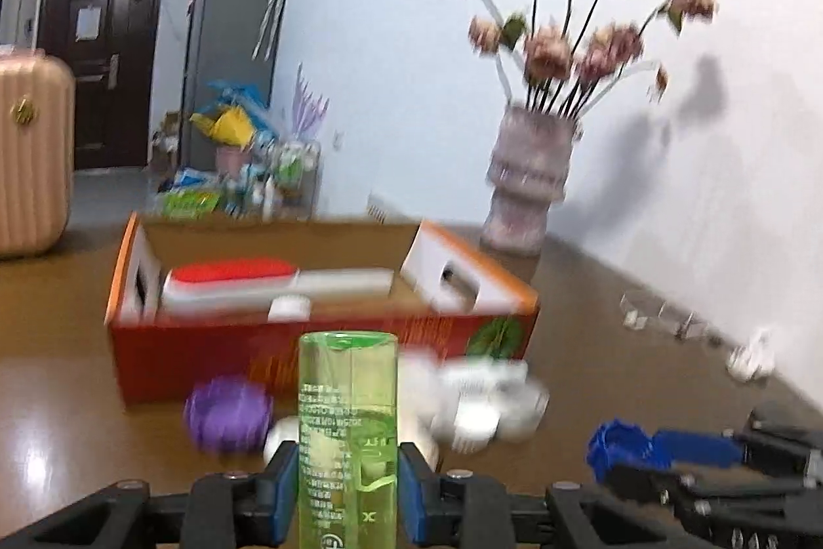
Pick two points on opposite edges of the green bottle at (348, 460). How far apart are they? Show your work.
Physical span ≈ 2.7 cm
Edge pixels: (299, 460), (396, 460)
Apparent span = 396 − 299 = 97 px
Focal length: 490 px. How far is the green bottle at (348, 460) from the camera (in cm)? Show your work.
Distance = focal length × physical span / apparent span = 490 × 2.7 / 97 = 13.6 cm
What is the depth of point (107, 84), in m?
3.655
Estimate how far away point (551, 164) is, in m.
0.673
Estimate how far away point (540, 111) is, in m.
0.640
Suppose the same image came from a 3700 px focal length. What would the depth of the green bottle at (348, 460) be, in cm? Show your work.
Distance = focal length × physical span / apparent span = 3700 × 2.7 / 97 = 103.0 cm
